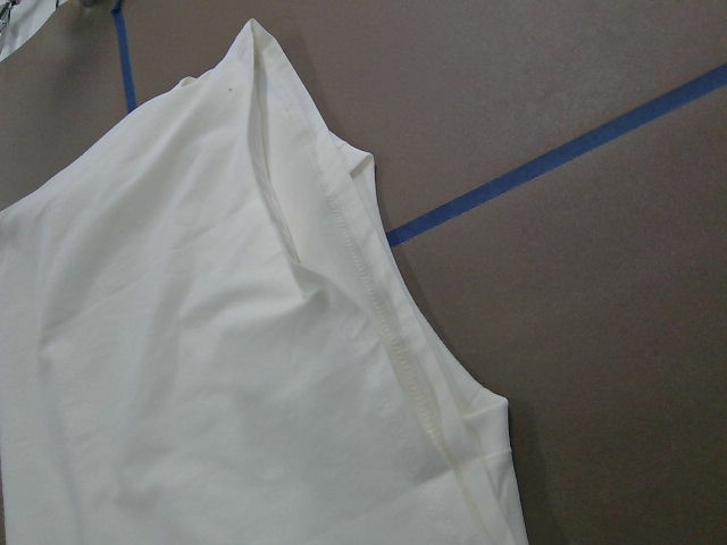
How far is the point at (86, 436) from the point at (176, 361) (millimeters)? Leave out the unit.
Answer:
83
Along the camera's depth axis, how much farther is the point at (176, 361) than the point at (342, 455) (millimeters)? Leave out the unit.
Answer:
59
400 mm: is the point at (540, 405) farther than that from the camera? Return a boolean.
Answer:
false
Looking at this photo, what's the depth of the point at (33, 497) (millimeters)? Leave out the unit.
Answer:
352
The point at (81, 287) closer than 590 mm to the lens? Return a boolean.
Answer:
true
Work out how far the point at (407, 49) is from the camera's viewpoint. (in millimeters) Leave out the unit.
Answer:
342
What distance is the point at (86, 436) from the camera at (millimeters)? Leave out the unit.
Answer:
349
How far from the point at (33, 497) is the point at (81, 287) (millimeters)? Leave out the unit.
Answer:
151
